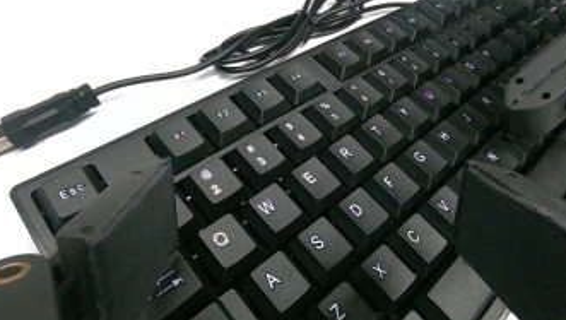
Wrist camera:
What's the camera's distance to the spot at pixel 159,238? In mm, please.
Roughly 85 millimeters from the viewpoint.
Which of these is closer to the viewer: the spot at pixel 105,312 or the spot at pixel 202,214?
The spot at pixel 105,312 is closest.
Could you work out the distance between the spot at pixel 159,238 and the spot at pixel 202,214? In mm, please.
About 36 millimeters apart.
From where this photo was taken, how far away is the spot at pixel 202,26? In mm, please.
Depth: 203 millimeters.
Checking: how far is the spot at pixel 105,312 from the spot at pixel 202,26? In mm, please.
Somewhere around 173 millimeters.
